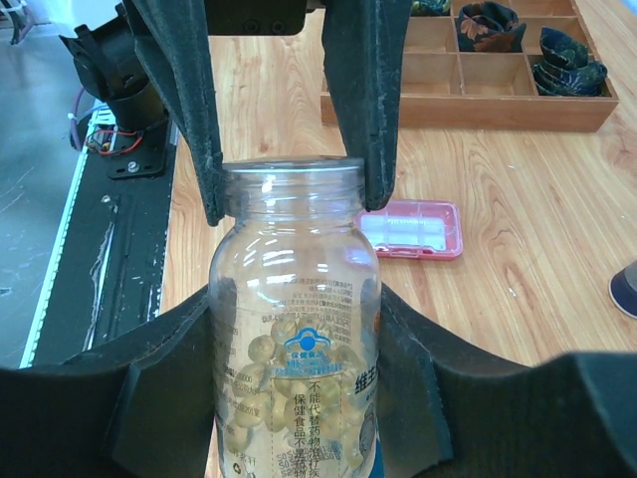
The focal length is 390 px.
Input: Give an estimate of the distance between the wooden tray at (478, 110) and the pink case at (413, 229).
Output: 18.4 centimeters
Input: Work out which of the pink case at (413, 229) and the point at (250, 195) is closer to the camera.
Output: The point at (250, 195)
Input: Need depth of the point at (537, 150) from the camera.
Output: 47.0 centimeters
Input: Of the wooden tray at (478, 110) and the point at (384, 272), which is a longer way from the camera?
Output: The wooden tray at (478, 110)
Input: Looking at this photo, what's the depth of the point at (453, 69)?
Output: 51.6 centimeters
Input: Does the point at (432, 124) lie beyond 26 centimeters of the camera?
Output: Yes
